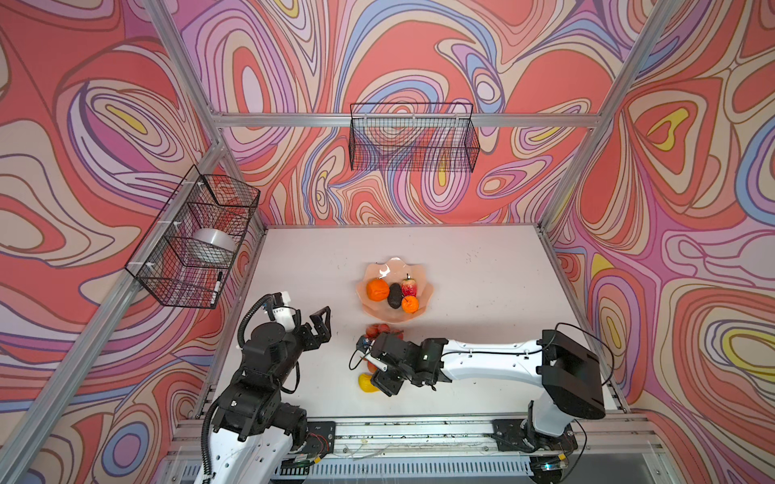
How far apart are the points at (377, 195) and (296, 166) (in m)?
0.320
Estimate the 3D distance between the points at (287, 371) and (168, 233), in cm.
44.7
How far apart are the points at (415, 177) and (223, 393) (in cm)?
89.7
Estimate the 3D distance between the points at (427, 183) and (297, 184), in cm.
49.4
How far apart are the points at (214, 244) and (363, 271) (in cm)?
46.7
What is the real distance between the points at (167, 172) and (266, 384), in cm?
60.7
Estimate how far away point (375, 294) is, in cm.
94.4
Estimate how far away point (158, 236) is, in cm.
68.6
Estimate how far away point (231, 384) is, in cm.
49.9
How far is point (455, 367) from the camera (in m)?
0.540
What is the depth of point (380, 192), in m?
1.162
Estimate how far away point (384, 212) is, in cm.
123.8
